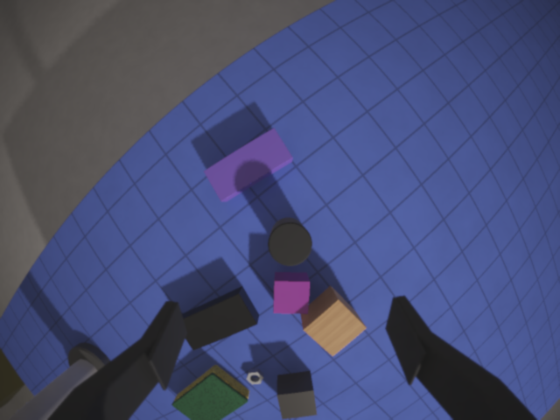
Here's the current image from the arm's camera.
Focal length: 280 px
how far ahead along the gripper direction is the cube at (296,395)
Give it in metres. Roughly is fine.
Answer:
Roughly 0.11 metres ahead of the tips.
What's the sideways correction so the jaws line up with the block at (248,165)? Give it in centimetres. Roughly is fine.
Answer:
From here, 3 centimetres to the left.
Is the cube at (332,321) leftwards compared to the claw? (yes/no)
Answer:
no
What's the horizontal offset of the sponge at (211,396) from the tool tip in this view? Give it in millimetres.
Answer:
91 millimetres to the left, approximately.
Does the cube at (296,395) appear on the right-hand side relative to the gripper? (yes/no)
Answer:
yes
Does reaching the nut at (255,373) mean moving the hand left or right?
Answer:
Easy: left.
